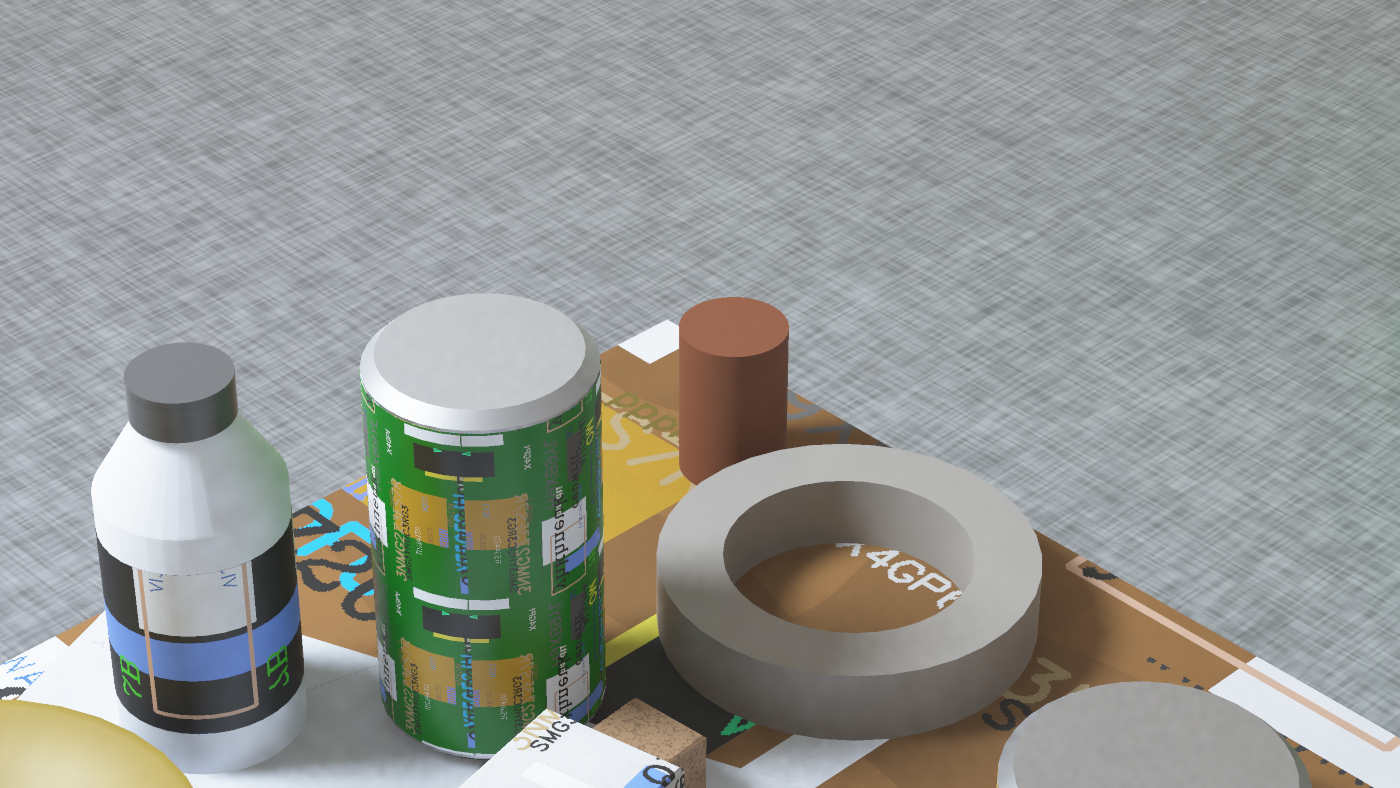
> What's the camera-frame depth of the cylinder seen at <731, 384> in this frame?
Roughly 1052 millimetres
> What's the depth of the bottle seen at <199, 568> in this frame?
Roughly 918 millimetres
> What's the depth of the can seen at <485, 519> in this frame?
Roughly 911 millimetres
